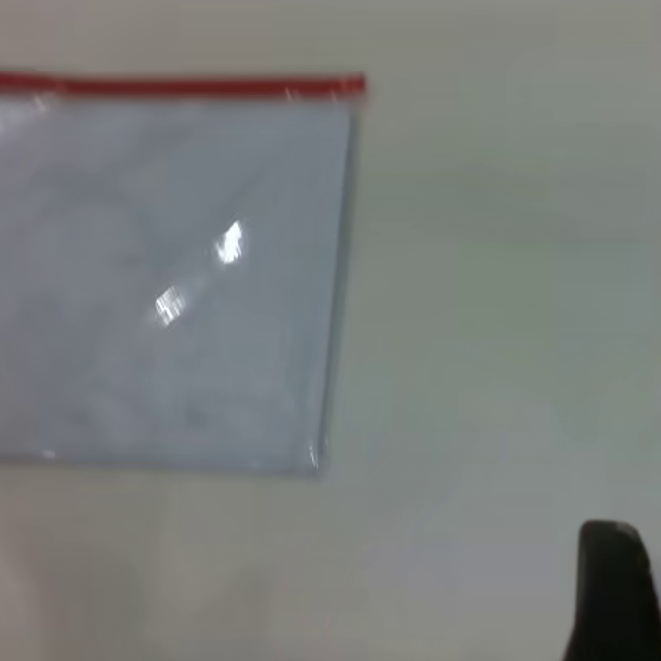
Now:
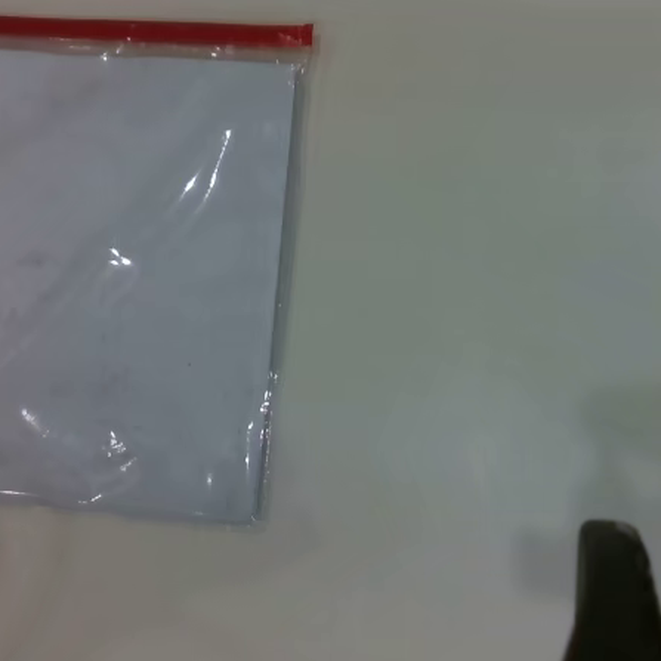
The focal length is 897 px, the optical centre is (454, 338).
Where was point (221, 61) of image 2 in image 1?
[286, 108]
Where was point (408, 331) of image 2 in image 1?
[444, 313]
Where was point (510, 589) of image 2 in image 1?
[538, 525]
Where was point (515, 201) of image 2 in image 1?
[530, 205]
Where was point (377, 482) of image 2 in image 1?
[420, 438]
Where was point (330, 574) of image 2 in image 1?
[380, 518]
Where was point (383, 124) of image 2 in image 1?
[419, 150]
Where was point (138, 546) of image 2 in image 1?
[213, 500]
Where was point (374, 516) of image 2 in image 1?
[418, 467]
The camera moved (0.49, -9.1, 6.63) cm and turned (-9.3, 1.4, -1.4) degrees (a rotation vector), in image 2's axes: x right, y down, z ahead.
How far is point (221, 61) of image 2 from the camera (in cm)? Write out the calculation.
Same point in image 1: (286, 108)
Lens distortion: small
With the camera's turn undone = (286, 108) rotated by (9.3, -1.4, 1.4) degrees = (261, -62)
Parallax in y = -62 - 61 = -123 px
Pixels from centre = -62 - 338 = -400 px
Depth = (focal length × move down - pixels from centre × move ahead) / parallax = (897 × (-9.1) - (-400) × 6.63) / (-123) = (-8162.7 - (-2652)) / (-123) = -5510.7 / (-123) = 44.8 cm
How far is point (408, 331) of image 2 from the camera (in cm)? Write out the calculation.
Same point in image 1: (444, 313)
Lens distortion: small
With the camera's turn undone = (444, 313) rotated by (9.3, -1.4, 1.4) degrees = (424, 165)
Parallax in y = 165 - 331 = -166 px
Pixels from centre = 165 - 338 = -173 px
Depth = (focal length × move down - pixels from centre × move ahead) / parallax = (897 × (-9.1) - (-173) × 6.63) / (-166) = (-8162.7 - (-1146.99)) / (-166) = -7015.71 / (-166) = 42.3 cm
